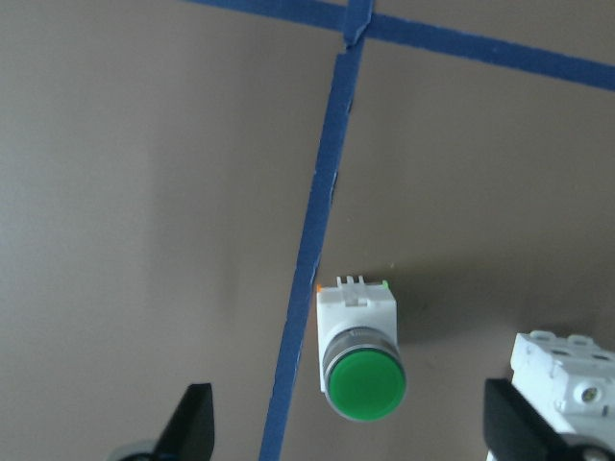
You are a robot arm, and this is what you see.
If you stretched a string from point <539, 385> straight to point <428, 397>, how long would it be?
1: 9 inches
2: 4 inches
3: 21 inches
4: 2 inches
4
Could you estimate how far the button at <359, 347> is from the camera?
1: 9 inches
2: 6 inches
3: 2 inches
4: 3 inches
2
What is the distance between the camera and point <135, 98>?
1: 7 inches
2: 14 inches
1
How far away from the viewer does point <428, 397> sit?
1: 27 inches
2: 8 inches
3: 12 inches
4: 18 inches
2
